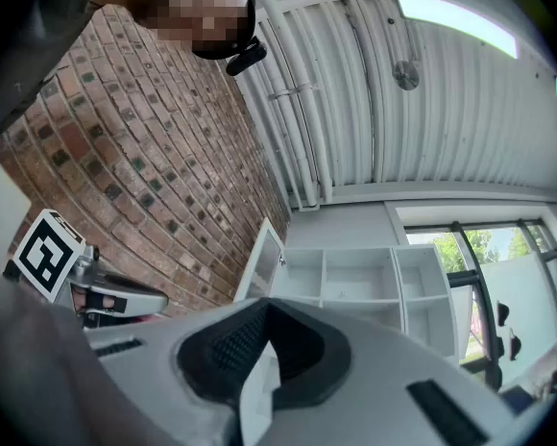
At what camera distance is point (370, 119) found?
3.442ft

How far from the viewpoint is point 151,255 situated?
1.135 feet

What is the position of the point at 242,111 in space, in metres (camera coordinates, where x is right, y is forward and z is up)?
(-0.243, 0.844, 0.768)

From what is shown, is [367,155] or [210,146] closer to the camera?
[210,146]

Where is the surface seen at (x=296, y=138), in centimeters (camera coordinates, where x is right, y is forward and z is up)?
(13.0, 98.2, 61.7)

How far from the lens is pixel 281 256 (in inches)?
36.34

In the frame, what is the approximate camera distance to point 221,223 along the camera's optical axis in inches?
25.23

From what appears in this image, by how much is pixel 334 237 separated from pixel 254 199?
2.745 ft

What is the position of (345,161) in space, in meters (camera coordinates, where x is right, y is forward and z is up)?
(0.701, 1.395, 0.655)

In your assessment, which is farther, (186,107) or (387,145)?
(387,145)

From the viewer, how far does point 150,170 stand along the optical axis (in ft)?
1.151

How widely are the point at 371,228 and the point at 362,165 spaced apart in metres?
0.676

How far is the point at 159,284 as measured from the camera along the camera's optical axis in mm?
356

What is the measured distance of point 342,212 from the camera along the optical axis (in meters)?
1.498

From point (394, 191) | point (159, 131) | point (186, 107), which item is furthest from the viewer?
point (394, 191)

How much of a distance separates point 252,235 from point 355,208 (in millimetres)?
1205

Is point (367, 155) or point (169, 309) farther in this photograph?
point (367, 155)

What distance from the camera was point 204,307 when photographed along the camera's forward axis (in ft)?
1.628

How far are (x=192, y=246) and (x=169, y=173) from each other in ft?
0.898

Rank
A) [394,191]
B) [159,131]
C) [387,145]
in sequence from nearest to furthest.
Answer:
[159,131], [387,145], [394,191]

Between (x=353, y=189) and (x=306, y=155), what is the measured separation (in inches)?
25.58

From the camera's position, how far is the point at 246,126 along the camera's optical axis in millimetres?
882

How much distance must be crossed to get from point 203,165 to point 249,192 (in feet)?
1.173
